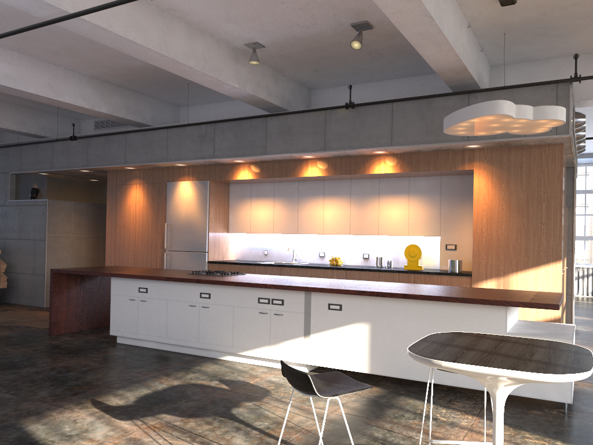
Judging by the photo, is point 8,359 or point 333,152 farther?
point 333,152

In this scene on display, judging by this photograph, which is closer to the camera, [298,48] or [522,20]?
[522,20]

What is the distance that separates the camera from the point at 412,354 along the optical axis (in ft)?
7.96

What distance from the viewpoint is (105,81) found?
8399mm

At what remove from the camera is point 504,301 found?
14.9ft

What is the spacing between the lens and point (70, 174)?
1072 cm

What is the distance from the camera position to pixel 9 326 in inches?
316

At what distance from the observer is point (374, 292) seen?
5.09 m

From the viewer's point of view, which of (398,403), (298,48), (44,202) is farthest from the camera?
(44,202)

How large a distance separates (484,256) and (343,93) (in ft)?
11.6

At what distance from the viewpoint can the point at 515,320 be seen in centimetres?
517

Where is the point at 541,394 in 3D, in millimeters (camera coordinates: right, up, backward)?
(1957, -1405, -4489)

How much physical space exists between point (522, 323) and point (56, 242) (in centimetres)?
901

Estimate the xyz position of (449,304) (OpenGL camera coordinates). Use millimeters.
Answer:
(1243, -672, -4873)

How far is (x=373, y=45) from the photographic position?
6.59m

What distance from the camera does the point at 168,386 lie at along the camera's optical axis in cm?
501

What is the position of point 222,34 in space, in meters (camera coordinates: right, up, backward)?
(-1.18, 2.46, -6.33)

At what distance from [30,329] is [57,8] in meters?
5.21

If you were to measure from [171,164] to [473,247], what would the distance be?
17.4 ft

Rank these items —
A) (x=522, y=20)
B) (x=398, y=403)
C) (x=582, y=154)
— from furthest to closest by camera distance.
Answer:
(x=582, y=154), (x=522, y=20), (x=398, y=403)

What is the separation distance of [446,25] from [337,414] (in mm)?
3763

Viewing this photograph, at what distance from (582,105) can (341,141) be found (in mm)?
3316
